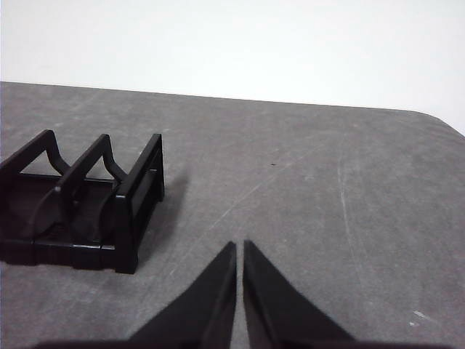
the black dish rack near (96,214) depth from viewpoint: 30 centimeters
